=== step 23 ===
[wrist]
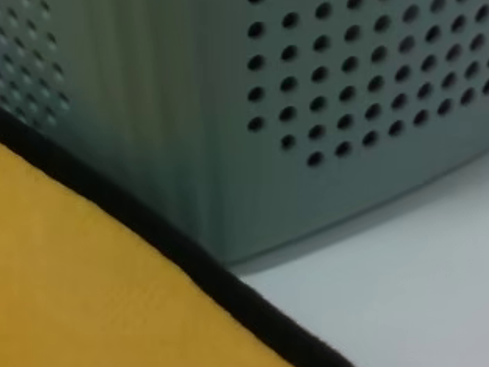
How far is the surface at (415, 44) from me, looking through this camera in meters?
~0.300m
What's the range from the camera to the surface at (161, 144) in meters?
~0.280m
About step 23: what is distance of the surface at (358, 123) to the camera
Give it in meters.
~0.308m
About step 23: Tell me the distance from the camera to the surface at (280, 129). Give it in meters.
~0.291m
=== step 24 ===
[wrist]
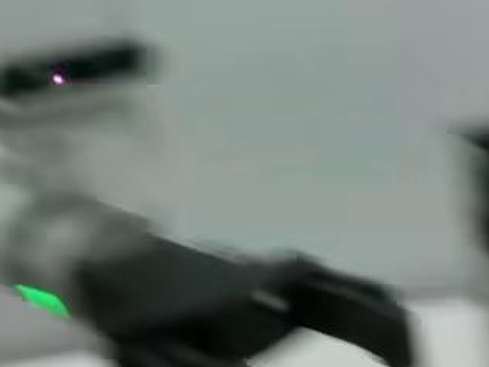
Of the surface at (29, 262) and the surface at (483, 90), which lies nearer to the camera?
the surface at (29, 262)
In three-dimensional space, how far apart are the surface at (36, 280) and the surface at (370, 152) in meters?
~0.395m
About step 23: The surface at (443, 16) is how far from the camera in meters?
~0.300m
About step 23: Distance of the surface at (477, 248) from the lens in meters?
~0.328m
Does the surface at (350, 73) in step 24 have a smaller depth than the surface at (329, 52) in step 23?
no
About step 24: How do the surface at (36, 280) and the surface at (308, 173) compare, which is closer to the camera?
the surface at (36, 280)
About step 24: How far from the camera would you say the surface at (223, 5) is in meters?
~0.738m
